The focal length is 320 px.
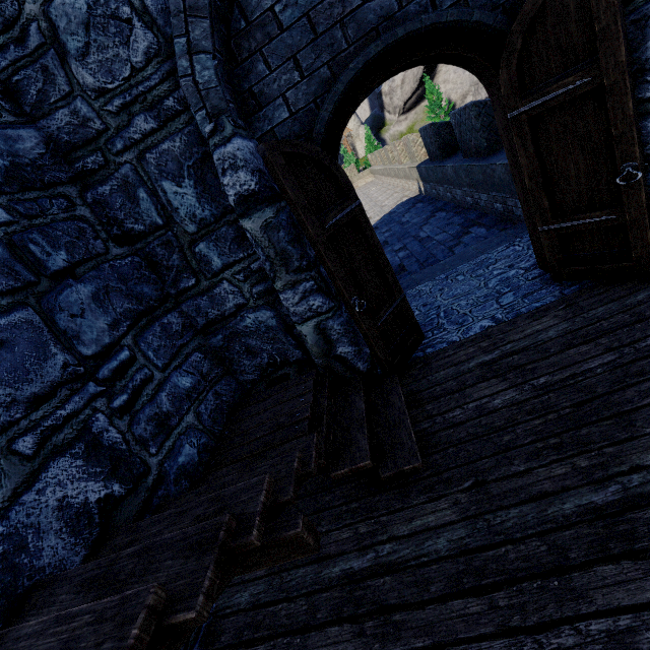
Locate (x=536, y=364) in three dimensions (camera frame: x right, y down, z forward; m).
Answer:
(1.83, 0.34, 2.81)

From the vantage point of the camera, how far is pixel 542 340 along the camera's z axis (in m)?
3.00

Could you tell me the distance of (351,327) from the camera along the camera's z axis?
350 centimetres

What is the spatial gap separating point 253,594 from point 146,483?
1119 mm

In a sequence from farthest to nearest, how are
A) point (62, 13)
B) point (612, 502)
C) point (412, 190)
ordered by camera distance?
point (412, 190) → point (62, 13) → point (612, 502)

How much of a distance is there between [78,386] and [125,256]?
1393 mm

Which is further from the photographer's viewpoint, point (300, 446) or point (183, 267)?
point (183, 267)

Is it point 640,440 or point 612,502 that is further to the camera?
point 640,440

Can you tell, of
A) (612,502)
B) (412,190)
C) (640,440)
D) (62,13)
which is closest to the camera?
(612,502)

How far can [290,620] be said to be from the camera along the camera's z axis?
2096mm

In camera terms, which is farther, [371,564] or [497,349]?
[497,349]

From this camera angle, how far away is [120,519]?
211cm

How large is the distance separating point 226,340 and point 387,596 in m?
2.69

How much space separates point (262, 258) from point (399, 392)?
186 centimetres

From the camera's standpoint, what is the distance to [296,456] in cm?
204

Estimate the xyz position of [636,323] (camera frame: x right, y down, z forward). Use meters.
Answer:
(2.53, -0.01, 2.64)

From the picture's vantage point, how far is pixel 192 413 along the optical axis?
309cm

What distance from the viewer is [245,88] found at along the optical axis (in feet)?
9.89

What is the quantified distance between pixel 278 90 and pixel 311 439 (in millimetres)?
3092

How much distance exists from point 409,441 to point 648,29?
11.1ft

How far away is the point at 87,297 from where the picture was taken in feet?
8.57

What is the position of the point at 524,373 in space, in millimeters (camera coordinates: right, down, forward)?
(1715, 415, 2793)

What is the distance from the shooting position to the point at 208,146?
286 cm
